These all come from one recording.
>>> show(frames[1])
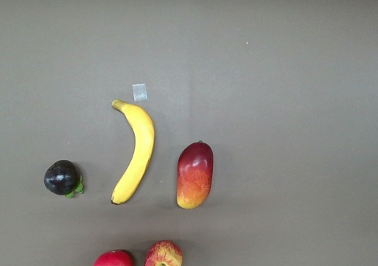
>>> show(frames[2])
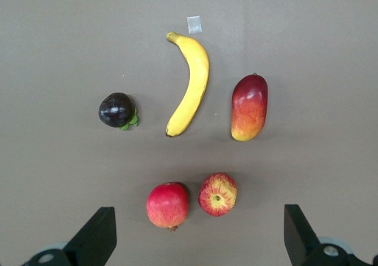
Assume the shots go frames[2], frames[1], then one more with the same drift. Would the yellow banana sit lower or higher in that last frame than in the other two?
lower
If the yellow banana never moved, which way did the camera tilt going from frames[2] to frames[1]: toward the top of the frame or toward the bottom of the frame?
toward the top of the frame
